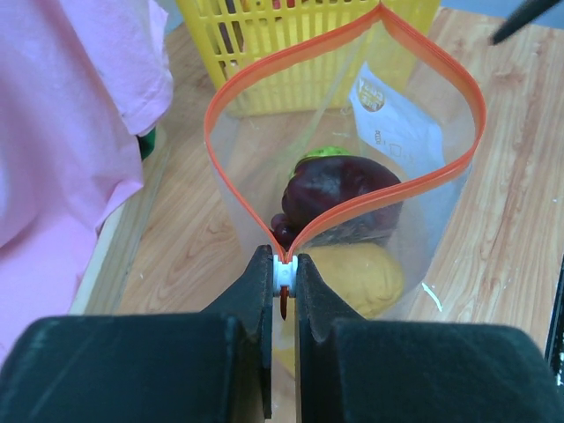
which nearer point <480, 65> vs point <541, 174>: point <541, 174>
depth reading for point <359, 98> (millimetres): 248
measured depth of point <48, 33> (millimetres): 250
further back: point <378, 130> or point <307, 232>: point <378, 130>
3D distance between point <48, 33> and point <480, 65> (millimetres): 576
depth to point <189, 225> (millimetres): 430
